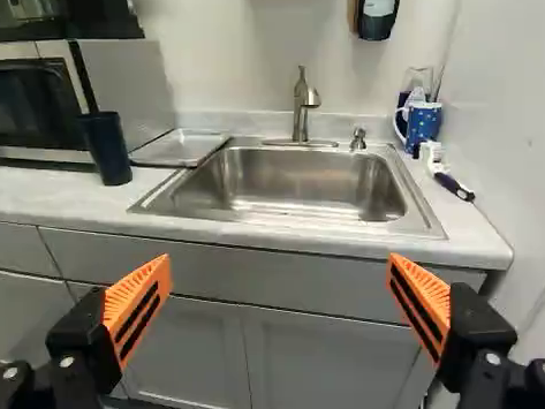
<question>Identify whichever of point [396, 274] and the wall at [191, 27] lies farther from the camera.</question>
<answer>the wall at [191, 27]</answer>
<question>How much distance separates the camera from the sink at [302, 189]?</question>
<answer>93.4 cm</answer>
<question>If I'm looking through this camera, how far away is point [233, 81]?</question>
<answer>97.0 cm</answer>
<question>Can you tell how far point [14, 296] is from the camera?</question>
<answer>78.2 cm</answer>
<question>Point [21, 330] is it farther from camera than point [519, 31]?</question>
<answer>yes</answer>
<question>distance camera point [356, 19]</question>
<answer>76.0 cm</answer>
